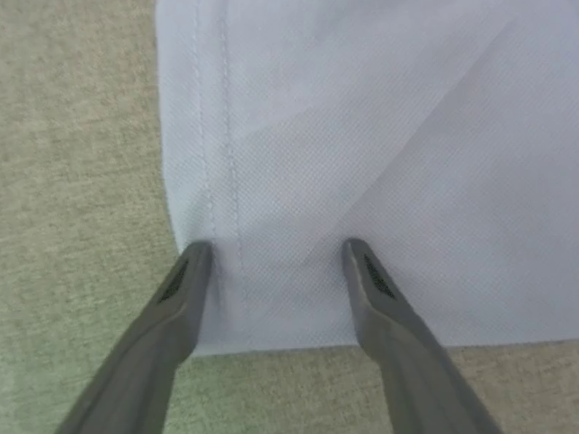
<question>What depth does the camera see the spot at pixel 66,300 at? Roughly is fine.</question>
<answer>approx. 9 centimeters</answer>
<question>Estimate how far from the lens the spot at pixel 513,339 is. Roughly is fine.</question>
<answer>approx. 9 centimeters</answer>
<question>Does the spot at pixel 143,242 lie beyond 17 centimeters of the camera? Answer yes or no.</question>
<answer>no</answer>
<question>Depth reading at the spot at pixel 69,17? Roughly is fine.</question>
<answer>approx. 9 centimeters</answer>
<question>What's the z-distance of the spot at pixel 127,173 from the camera? Roughly is fine.</question>
<answer>approx. 9 centimeters</answer>
